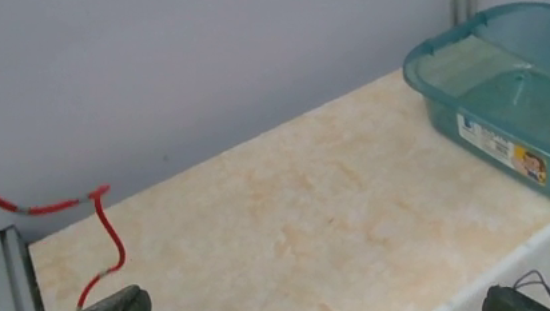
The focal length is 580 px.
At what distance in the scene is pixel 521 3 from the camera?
2.530ft

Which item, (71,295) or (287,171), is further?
(287,171)

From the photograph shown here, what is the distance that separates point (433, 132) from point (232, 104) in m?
0.280

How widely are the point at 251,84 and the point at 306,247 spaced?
0.292 m

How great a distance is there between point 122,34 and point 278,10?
0.676 ft

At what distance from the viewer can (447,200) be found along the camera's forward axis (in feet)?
2.061

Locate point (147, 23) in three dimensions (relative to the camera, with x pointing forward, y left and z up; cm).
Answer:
(73.0, 15.0, 15.6)

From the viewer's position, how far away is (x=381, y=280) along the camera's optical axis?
0.562m

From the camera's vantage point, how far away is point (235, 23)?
2.558 feet

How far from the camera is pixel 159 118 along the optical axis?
2.588ft

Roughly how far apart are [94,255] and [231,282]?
0.187 meters

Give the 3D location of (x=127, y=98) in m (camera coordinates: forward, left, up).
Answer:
(0.760, 0.183, 0.070)

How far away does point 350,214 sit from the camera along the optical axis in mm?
649

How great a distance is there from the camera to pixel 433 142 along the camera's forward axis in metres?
0.716

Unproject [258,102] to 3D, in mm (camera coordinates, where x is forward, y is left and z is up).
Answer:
(845, 22, 74)

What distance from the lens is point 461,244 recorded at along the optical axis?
1.886 feet

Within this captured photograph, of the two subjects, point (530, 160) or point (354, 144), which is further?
point (354, 144)

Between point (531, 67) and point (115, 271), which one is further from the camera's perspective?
point (531, 67)

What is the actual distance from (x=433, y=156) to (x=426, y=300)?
0.220 m

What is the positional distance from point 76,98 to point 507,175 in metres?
0.518

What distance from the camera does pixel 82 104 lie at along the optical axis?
738 millimetres

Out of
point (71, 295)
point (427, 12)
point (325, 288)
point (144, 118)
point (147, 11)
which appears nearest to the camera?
point (325, 288)

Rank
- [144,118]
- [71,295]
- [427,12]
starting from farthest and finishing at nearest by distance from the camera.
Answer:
[427,12]
[144,118]
[71,295]
